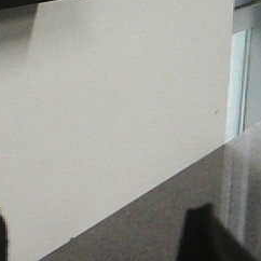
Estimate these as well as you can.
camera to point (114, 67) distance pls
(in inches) About 23.8 in.
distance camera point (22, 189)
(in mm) About 545 mm.
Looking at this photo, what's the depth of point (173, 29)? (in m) About 0.675 m.
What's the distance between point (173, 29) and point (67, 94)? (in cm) About 19.3 cm.
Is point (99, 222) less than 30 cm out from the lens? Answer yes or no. No.
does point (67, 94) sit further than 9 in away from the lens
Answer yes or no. Yes.
